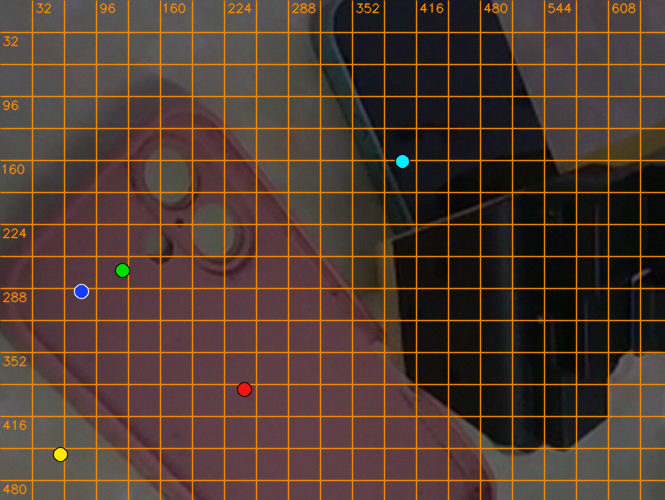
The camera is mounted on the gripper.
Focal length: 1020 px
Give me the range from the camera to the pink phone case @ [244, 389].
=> 0.253 metres
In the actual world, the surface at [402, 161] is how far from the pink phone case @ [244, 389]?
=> 0.084 metres
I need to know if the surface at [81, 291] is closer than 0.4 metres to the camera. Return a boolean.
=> True
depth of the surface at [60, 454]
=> 0.220 metres
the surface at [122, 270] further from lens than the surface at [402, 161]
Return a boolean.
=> False
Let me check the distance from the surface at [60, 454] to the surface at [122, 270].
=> 0.045 metres
